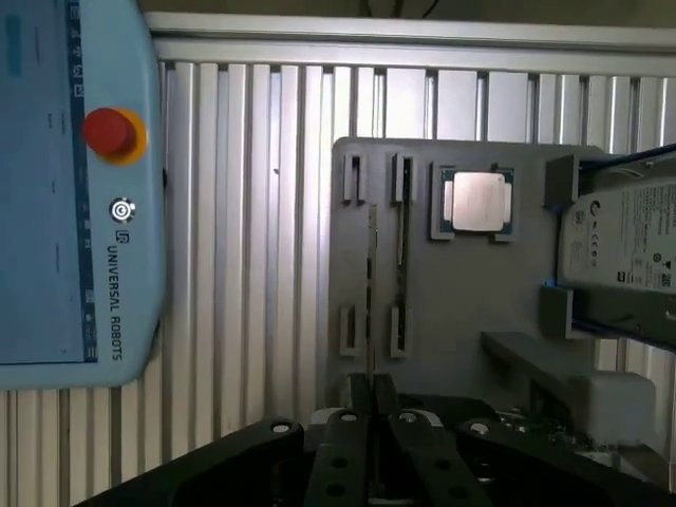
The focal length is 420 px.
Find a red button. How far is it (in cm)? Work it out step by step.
Position in the image: (109, 132)
Endpoints: (109, 108), (109, 155)
Size in pixels = 155 − 108 = 47 px
Actual size ≈ 3.0 cm
Depth = focal length × actual size / size in pixels = 420 × 3.0 / 47 = 26.8 cm
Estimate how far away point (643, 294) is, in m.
0.228
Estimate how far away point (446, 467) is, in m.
0.084
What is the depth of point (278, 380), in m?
0.325
